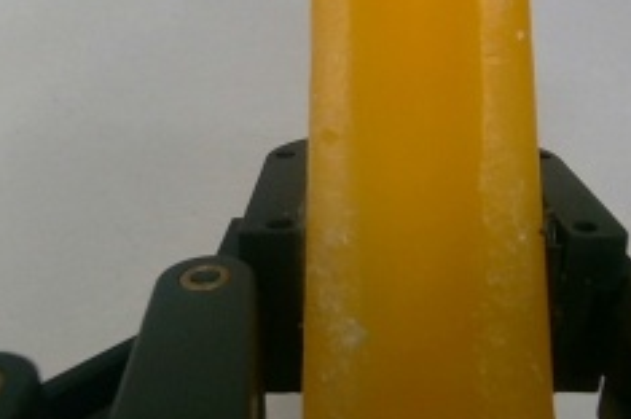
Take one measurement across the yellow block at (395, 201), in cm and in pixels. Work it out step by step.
Actual size ≈ 3.2 cm
Edges: (310, 201), (541, 201)
Size in the image = 541 - 310 = 231 px
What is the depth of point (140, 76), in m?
0.187
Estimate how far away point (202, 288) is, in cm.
7.4
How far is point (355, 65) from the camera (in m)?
0.085
